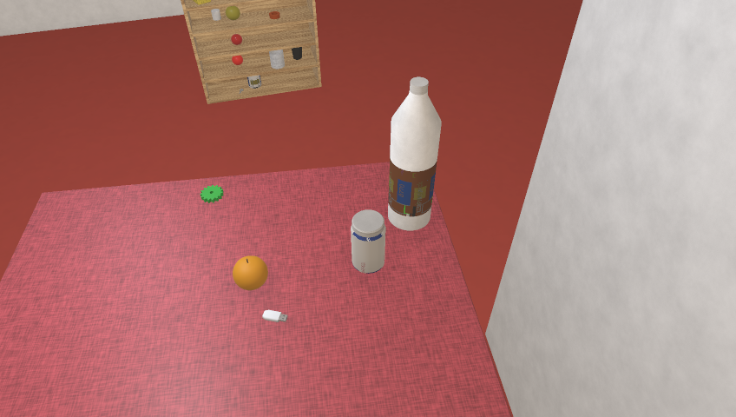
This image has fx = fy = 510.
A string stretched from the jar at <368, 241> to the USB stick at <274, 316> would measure 20.5 cm.
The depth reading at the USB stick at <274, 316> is 87.0 cm.
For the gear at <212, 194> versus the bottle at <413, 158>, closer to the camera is the bottle.
